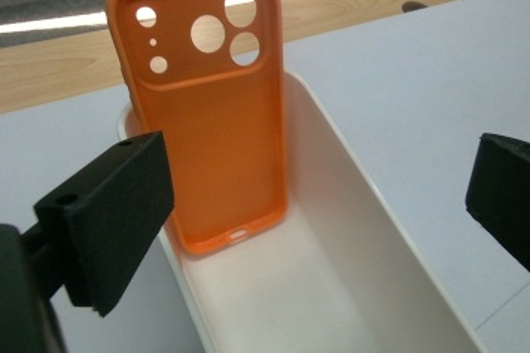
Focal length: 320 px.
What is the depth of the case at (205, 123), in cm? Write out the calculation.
True span ≈ 7.5 cm
Opposite edges: (140, 126), (283, 121)
Apparent span = sqrt((283 - 140)^2 + (126 - 121)^2) = 143 px
Depth = focal length * true span / apparent span = 320 * 7.5 / 143 = 16.8 cm
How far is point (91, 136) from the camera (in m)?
0.243
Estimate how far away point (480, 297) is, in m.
0.235
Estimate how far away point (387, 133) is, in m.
0.296
